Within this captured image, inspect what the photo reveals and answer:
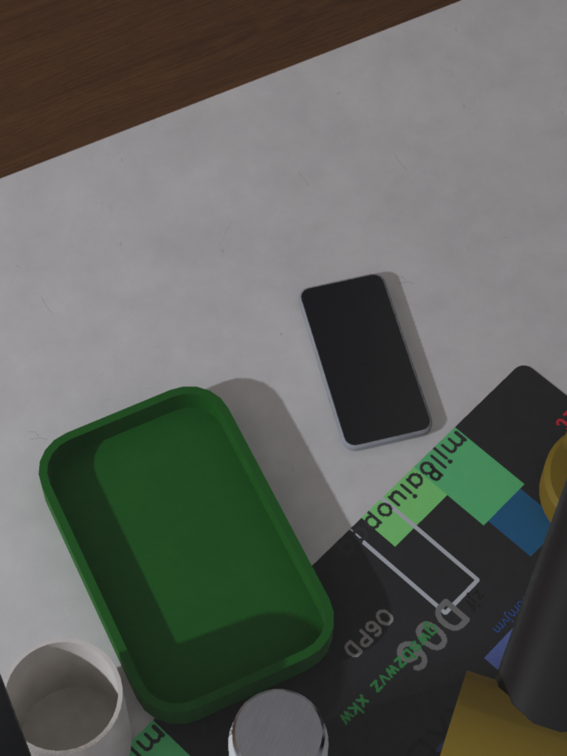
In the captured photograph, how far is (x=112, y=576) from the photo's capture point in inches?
52.15

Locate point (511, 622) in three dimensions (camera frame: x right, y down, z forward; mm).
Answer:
(167, 179, 1313)

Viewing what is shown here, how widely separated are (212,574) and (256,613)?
1.78 inches

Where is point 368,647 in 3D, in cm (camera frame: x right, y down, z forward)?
(6.2, 19.6, 130.3)

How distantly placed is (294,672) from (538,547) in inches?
8.23

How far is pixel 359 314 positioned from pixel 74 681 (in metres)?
0.374

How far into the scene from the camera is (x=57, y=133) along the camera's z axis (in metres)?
2.279

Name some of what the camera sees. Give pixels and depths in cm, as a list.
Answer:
- tray (185,554): 133.3 cm

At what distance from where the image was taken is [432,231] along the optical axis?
148.0 cm

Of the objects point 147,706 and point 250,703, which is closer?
point 250,703

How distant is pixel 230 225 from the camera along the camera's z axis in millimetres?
1481

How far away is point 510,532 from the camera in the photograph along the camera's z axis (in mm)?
1348

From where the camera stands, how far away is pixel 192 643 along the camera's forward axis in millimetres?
1300

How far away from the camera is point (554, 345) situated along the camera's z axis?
4.683 feet

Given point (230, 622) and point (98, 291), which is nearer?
point (230, 622)

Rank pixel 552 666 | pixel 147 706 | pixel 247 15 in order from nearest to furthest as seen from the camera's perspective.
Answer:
1. pixel 552 666
2. pixel 147 706
3. pixel 247 15

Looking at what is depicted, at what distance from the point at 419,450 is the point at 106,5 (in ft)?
3.910

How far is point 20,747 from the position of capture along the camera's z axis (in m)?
1.092
